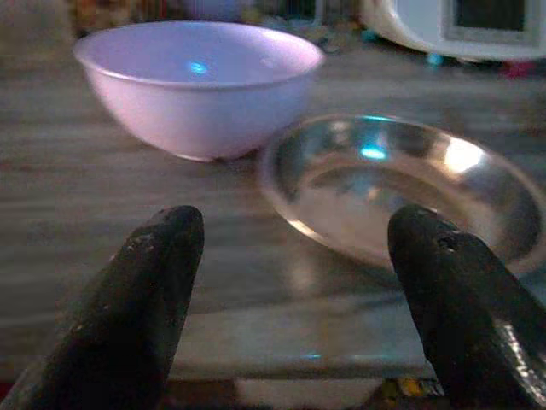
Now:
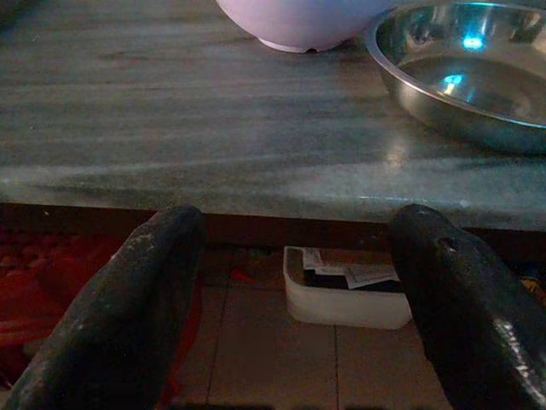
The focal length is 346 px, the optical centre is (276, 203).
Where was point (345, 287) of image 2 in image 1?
hidden
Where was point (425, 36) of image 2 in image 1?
[327, 149]
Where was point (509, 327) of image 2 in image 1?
on the gripper
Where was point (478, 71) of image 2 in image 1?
[381, 182]
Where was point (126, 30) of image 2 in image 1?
[16, 132]
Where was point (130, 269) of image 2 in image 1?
on the gripper
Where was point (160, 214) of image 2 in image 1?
on the gripper
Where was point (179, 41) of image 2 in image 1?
[75, 146]
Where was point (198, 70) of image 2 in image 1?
[88, 184]
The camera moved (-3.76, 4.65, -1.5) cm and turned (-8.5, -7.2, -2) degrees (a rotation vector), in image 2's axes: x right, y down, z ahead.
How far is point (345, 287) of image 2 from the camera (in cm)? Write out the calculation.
Match in image 1: hidden, so can't triangulate
Depth by eye ≈ 74.9 cm
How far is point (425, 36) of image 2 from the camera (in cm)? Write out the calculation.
Match in image 1: (327, 149)
Lens distortion: small
With the camera's turn undone = (327, 149) rotated by (8.5, 7.2, 2) degrees = (378, 95)
Parallax in y = 95 - 36 = 59 px
Pixels from centre = 95 - 203 = -108 px
Depth = (focal length × move down - pixels from centre × move ahead) / parallax = (346 × 4.65 - (-108) × (-1.5)) / 59 = (1608.9 - 162) / 59 = 1446.9 / 59 = 24.5 cm
